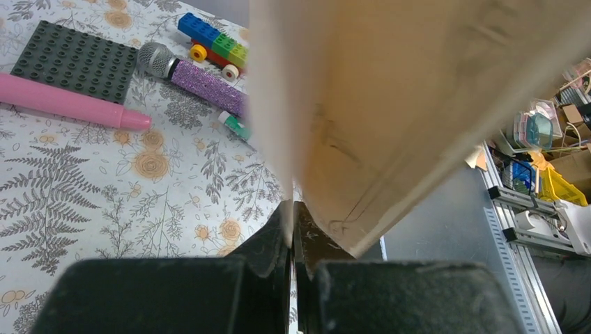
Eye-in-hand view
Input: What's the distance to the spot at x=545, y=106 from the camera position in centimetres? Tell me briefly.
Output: From the lens, the spot at x=545, y=106 is about 266.3 cm away.
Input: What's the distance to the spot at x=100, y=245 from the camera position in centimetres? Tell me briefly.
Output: From the lens, the spot at x=100, y=245 is about 34.1 cm away.
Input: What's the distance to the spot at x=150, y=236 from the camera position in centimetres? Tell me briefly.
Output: From the lens, the spot at x=150, y=236 is about 36.9 cm away.
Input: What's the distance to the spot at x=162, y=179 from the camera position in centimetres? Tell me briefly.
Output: From the lens, the spot at x=162, y=179 is about 40.9 cm away.
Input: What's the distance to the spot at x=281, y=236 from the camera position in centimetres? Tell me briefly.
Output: From the lens, the spot at x=281, y=236 is about 9.7 cm away.
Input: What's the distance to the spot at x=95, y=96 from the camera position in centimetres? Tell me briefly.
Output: From the lens, the spot at x=95, y=96 is about 40.9 cm away.
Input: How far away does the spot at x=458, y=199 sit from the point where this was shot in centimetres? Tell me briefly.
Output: The distance between the lens and the spot at x=458, y=199 is 69.3 cm.
